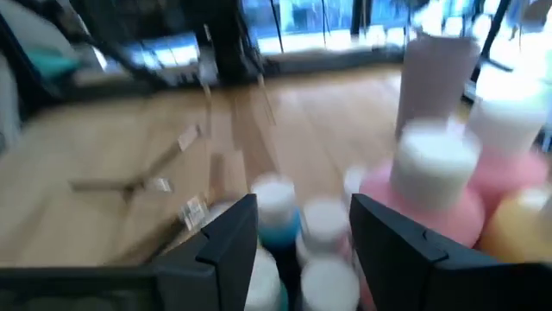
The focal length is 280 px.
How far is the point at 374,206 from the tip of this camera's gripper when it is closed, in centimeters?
2.7

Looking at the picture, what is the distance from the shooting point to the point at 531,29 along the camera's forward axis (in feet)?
9.84

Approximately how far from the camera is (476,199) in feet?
0.39

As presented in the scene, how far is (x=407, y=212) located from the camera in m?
0.11

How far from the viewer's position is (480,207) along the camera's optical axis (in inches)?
4.56

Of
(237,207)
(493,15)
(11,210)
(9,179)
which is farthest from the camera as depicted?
(493,15)

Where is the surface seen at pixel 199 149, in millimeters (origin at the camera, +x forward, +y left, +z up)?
(394, 116, 8)

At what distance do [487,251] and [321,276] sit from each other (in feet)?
0.23

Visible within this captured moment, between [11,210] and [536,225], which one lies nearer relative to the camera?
[536,225]

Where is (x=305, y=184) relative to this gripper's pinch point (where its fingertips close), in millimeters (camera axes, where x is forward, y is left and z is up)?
(223, -18, -16)

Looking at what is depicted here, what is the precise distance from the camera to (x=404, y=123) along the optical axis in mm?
367

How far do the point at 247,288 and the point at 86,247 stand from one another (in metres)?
0.27

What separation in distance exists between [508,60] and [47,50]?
4.68m

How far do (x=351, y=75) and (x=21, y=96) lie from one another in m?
0.61

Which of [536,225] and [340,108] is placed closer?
[536,225]

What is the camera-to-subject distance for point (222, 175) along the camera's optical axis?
0.35 metres

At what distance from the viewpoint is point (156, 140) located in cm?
41.9

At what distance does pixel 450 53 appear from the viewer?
28.6 centimetres

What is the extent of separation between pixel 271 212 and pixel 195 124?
1.049 feet

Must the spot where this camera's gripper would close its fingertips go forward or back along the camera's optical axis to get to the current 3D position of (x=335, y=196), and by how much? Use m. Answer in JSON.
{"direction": "forward", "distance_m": 0.204}

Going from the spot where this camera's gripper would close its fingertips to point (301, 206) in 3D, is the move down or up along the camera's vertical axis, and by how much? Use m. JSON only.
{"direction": "down", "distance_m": 0.037}

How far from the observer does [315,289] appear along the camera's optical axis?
0.13 meters

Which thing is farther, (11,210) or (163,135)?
(163,135)

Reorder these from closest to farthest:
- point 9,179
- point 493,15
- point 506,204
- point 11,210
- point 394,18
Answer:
point 506,204
point 11,210
point 9,179
point 493,15
point 394,18

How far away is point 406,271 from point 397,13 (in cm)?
376.0

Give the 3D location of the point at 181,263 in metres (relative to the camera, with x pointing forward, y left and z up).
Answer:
(0.056, 0.020, -0.022)

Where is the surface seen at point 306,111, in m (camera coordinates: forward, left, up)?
(0.464, -0.042, 0.073)
